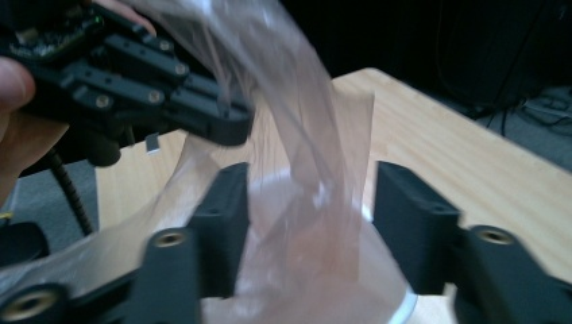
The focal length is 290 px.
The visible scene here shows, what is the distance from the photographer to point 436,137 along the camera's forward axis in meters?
0.48

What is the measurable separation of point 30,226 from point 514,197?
64.6 cm

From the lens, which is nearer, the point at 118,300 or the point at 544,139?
the point at 118,300

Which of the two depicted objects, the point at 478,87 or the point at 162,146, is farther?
the point at 478,87

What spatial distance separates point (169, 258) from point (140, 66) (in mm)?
138

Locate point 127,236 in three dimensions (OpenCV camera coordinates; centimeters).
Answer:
(-20.1, 9.6, 37.1)

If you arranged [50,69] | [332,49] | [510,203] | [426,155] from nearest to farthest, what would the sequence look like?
[50,69], [510,203], [426,155], [332,49]

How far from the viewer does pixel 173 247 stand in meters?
0.06

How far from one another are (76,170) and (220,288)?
1.66 meters

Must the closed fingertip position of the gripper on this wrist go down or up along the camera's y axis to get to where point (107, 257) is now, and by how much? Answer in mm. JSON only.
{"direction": "down", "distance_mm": 108}

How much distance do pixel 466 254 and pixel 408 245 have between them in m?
0.02

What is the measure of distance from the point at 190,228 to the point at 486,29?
61.45 inches

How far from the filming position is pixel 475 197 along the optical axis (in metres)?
0.39

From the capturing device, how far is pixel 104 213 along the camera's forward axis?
40.0cm

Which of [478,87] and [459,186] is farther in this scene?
[478,87]

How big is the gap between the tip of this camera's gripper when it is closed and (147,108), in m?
0.09

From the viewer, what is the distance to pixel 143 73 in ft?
0.54

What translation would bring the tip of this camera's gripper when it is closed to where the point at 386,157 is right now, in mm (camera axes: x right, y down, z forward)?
(147, -13, 341)

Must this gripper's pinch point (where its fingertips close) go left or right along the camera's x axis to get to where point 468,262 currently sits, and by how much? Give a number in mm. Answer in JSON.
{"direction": "right", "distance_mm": 33}

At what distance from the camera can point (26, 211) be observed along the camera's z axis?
4.074ft

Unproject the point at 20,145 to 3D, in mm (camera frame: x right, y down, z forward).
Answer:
(-164, -10, 180)

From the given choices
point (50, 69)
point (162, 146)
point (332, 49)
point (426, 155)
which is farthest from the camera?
point (332, 49)

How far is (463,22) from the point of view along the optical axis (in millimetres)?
1254

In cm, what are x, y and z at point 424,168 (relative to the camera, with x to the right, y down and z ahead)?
(20.4, 0.9, 43.1)

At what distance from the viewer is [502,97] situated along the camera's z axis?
4.590 feet

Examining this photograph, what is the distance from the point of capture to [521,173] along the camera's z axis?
413 millimetres

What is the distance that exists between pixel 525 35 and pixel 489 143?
1.08 metres
